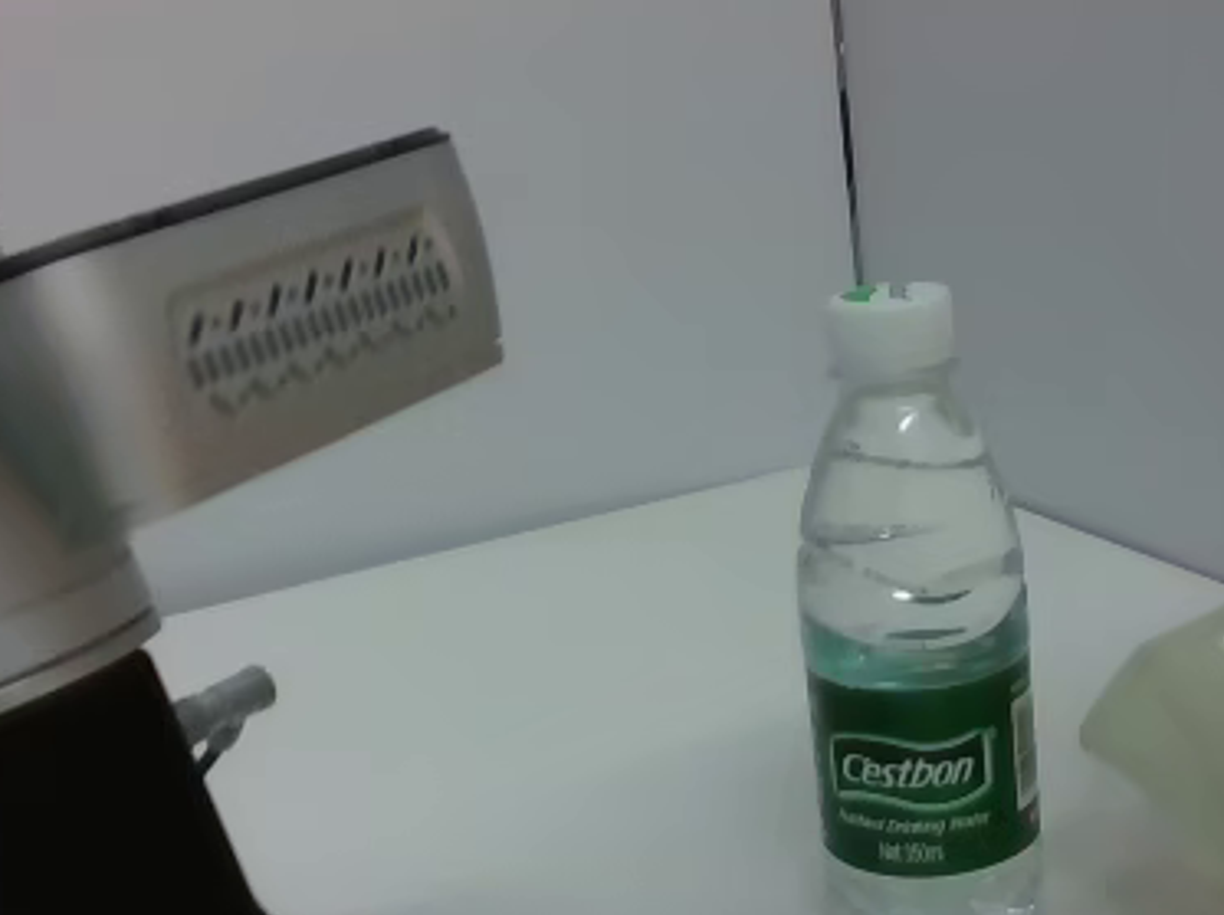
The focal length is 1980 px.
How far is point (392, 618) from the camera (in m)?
0.863
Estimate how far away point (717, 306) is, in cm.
97.2
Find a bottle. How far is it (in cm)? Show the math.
Location: (907, 569)
Opposite edges: (804, 631), (1026, 616)
Size in the image = √((1026 − 804)² + (631 − 616)²) = 223 px
Real size ≈ 5.8 cm
Depth = focal length × real size / size in the image = 1980 × 5.8 / 223 = 51.5 cm
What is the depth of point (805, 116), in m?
0.961
